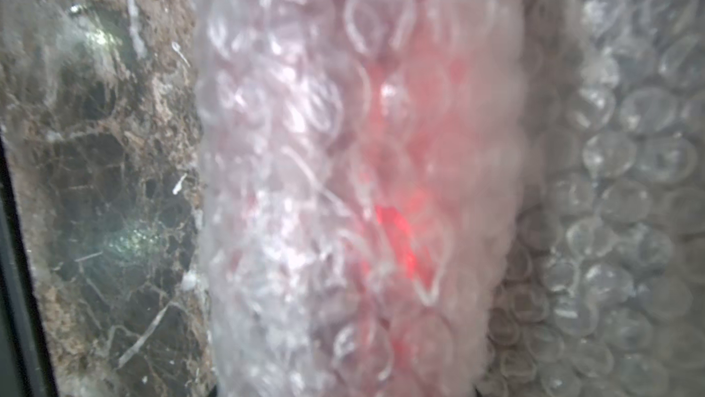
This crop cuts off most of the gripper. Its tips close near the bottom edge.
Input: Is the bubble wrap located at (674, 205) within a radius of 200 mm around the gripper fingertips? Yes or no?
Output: yes
